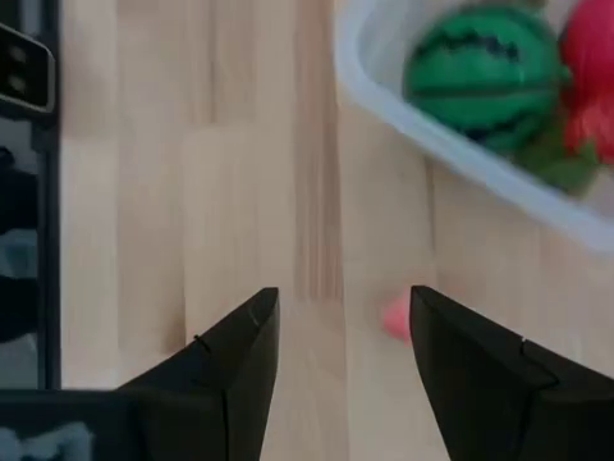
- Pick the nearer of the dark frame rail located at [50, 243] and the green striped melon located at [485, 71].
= green striped melon
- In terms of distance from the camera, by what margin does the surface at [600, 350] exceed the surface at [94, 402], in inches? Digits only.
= 5.6
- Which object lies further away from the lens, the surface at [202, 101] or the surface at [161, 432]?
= surface at [202, 101]
